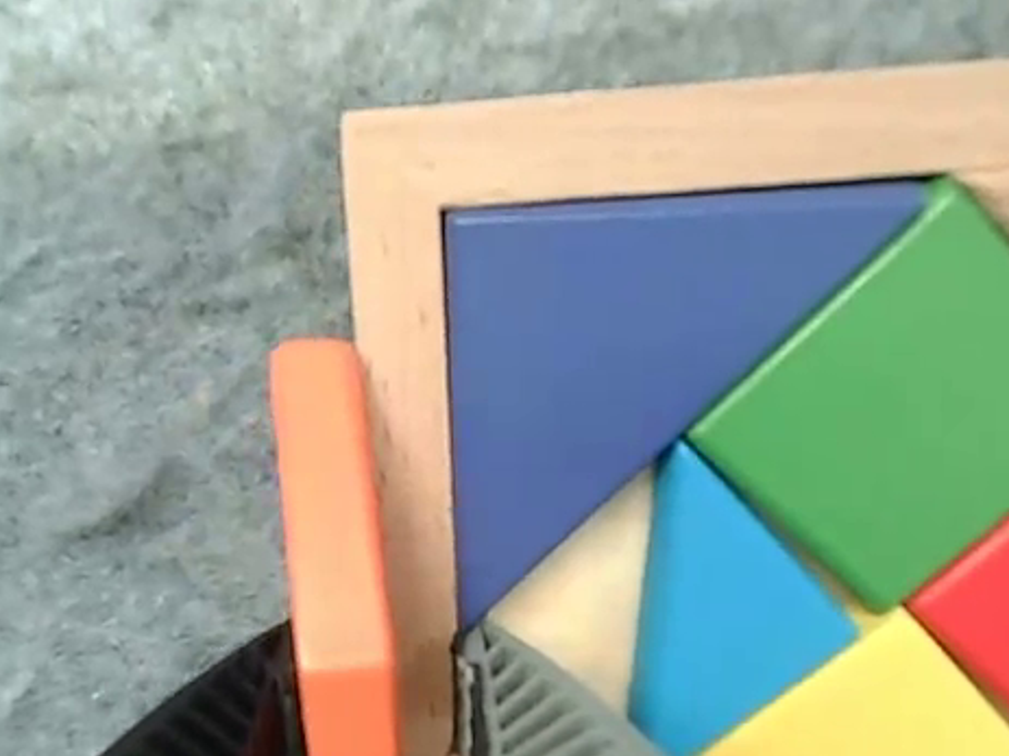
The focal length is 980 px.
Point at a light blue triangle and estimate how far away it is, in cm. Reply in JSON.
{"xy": [733, 606], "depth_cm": 11.4}
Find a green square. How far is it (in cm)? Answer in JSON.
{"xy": [885, 401], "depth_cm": 10.5}
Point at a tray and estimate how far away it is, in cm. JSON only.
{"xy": [395, 247], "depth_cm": 10.4}
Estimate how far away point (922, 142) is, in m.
0.096
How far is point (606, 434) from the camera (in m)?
0.110
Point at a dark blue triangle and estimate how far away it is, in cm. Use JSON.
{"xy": [602, 336], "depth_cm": 10.6}
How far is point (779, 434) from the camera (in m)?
0.108
